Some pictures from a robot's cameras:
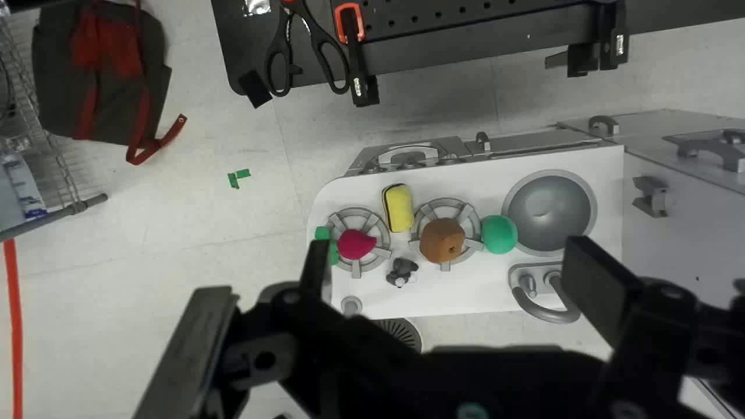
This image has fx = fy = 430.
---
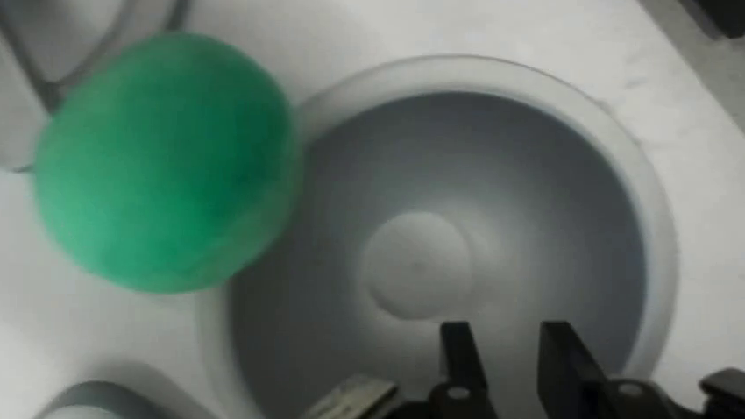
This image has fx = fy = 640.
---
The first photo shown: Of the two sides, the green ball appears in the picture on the right.
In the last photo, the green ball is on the left.
